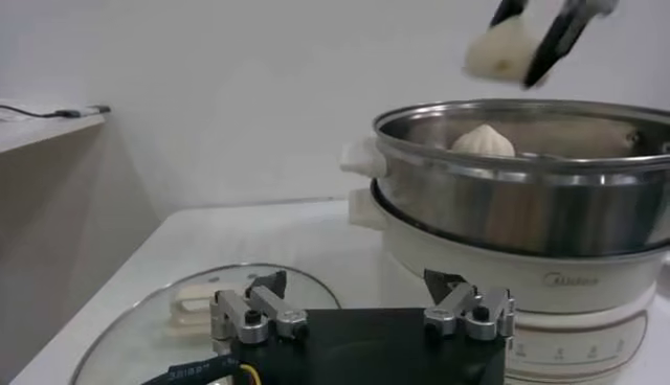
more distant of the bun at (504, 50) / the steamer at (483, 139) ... The steamer
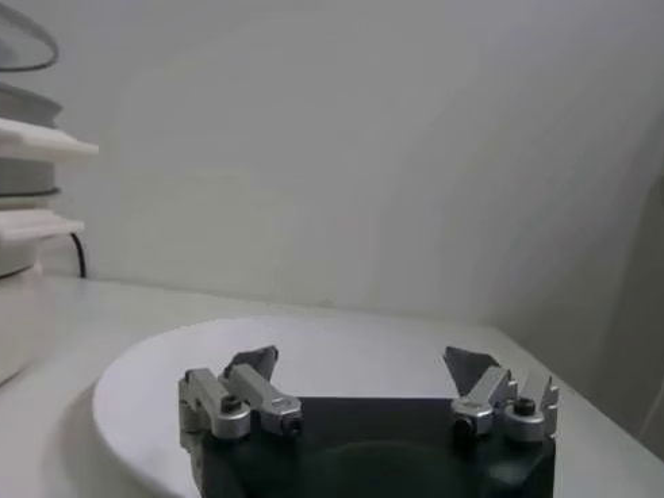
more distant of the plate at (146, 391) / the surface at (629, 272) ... The surface at (629, 272)
